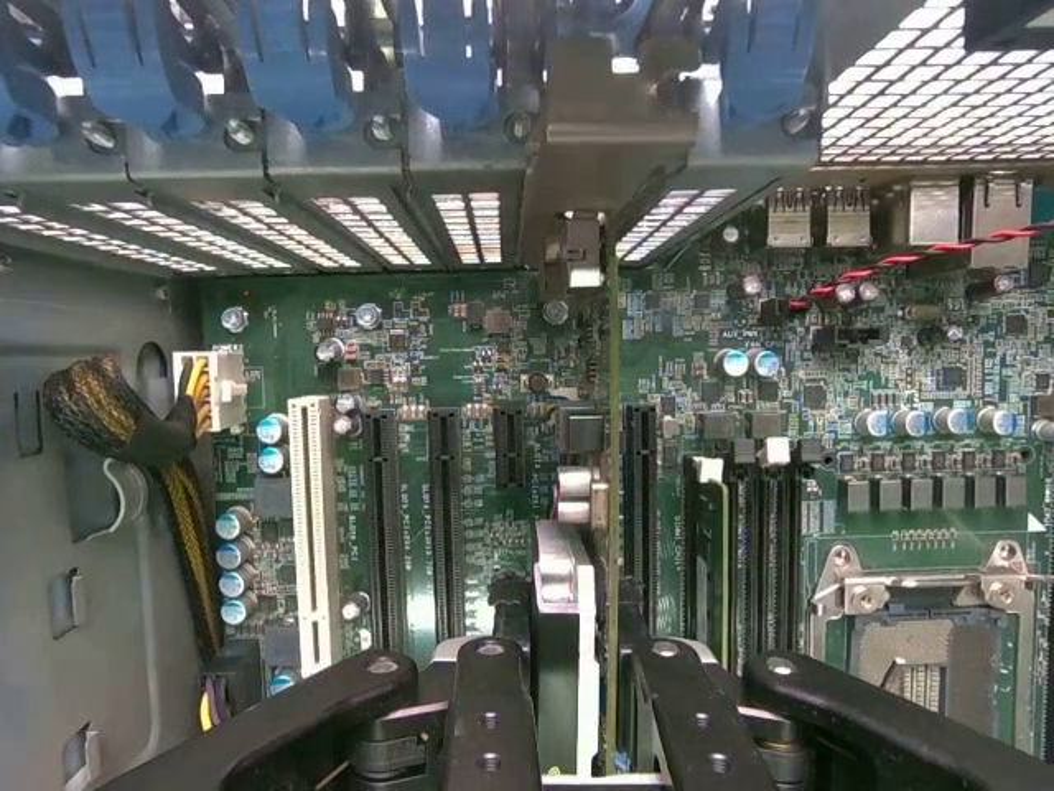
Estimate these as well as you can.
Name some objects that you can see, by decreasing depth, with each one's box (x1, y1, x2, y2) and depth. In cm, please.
silver capacitor: [1031, 419, 1054, 443], 20.9 cm
green computer motherboard: [204, 218, 1054, 753], 20.7 cm
silver capacitor: [977, 405, 1016, 437], 20.3 cm
black PCIe slot: [623, 405, 660, 630], 20.2 cm
silver capacitor: [932, 407, 972, 435], 20.1 cm
silver capacitor: [853, 409, 889, 438], 20.1 cm
black PCIe slot: [492, 407, 527, 488], 20.0 cm
silver capacitor: [216, 536, 255, 570], 19.9 cm
silver capacitor: [214, 506, 254, 541], 19.9 cm
black PCIe slot: [364, 410, 407, 651], 19.8 cm
black PCIe slot: [428, 409, 466, 641], 19.7 cm
silver capacitor: [315, 338, 346, 364], 19.5 cm
white PCI slot: [288, 396, 343, 677], 19.1 cm
white power connector: [173, 349, 247, 433], 18.6 cm
black power cable bundle: [43, 354, 224, 661], 13.5 cm
blue plastic latch: [399, 0, 497, 133], 8.3 cm
blue plastic latch: [236, 0, 354, 135], 8.1 cm
blue plastic latch: [713, 0, 817, 127], 8.1 cm
blue plastic latch: [63, 0, 206, 142], 8.0 cm

